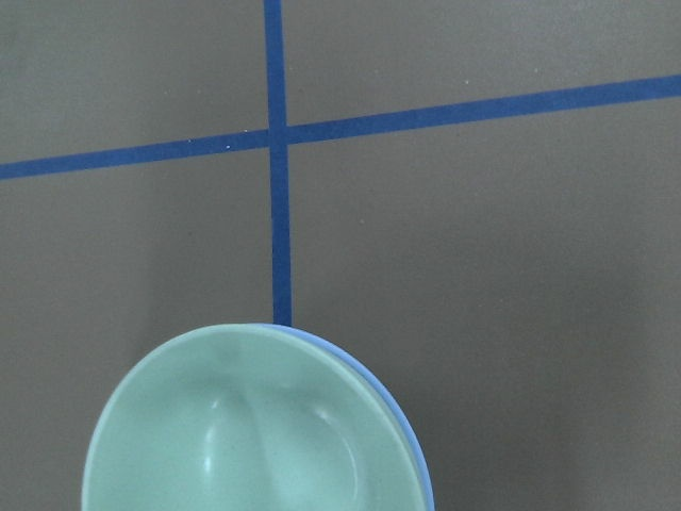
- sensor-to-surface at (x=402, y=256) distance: 256 mm
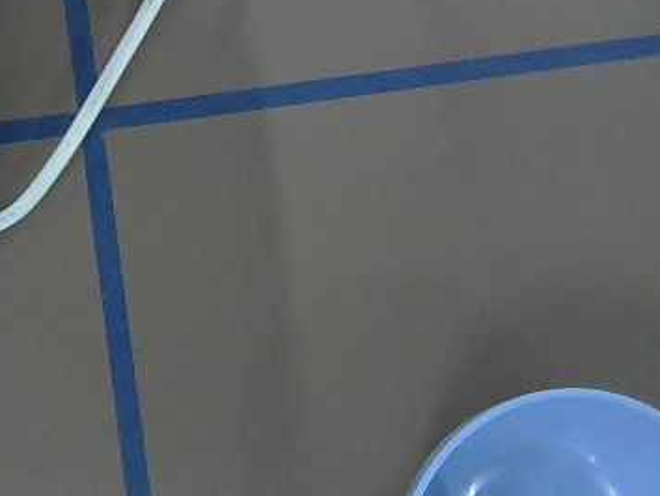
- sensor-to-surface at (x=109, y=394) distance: 361 mm
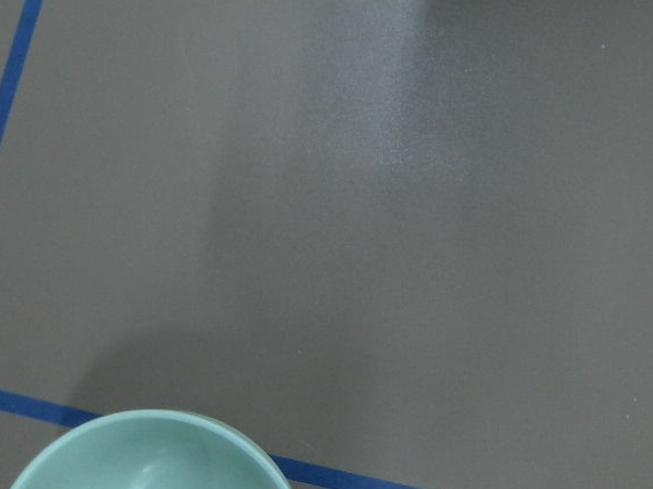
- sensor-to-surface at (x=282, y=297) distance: 274 mm
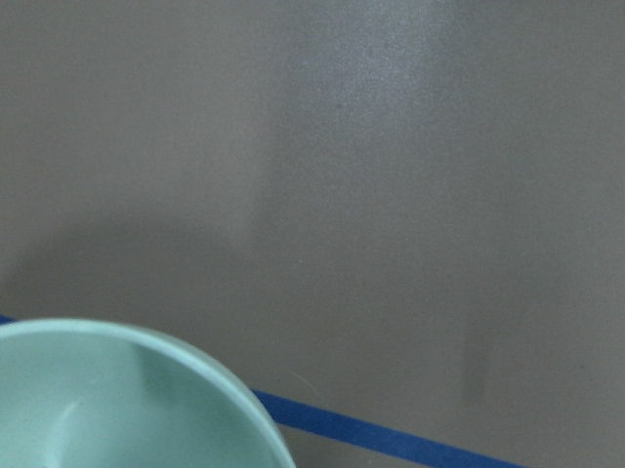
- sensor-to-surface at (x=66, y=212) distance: 172 mm
